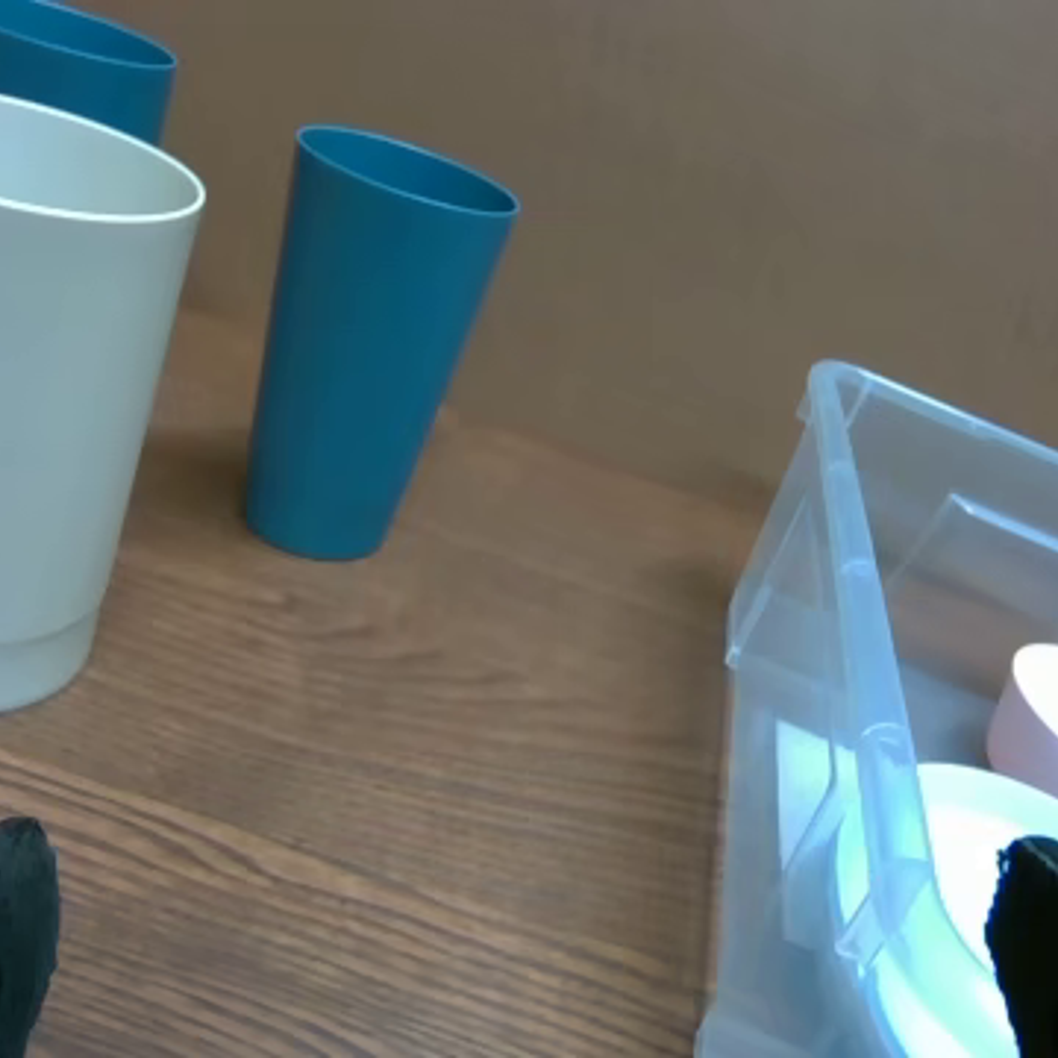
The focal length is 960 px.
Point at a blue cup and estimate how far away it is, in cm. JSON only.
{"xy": [401, 218], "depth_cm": 33.7}
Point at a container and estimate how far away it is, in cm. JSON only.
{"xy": [956, 548], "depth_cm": 49.1}
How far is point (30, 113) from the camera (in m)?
0.268
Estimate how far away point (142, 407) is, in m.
0.267
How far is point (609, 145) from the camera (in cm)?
53.4
